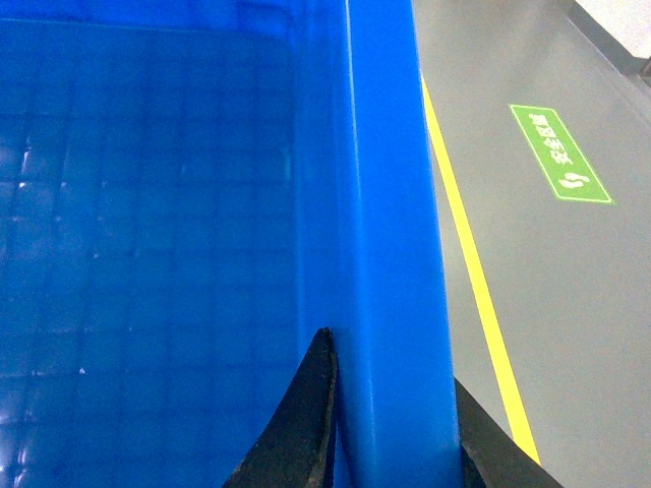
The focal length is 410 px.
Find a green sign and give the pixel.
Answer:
(558, 153)

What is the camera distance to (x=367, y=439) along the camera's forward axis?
6.6 cm

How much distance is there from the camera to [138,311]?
0.693 feet

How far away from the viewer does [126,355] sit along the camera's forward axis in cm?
20.5

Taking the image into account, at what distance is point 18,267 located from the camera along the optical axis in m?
0.211

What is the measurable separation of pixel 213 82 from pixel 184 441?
204mm

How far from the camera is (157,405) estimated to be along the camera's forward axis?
0.201 meters

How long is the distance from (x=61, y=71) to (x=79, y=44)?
0.020 metres

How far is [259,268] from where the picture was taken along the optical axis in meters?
0.226

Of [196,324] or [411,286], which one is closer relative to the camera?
[411,286]

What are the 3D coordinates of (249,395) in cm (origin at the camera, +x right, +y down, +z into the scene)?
(-4.3, 7.4, 20.8)

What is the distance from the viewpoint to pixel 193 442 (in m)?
0.199

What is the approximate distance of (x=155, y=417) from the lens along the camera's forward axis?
0.654ft

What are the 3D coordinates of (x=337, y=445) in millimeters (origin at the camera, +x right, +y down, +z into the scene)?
(1, 36, 76)

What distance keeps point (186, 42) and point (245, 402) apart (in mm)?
216

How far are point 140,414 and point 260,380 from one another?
60mm

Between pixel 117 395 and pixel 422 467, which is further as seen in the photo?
pixel 117 395
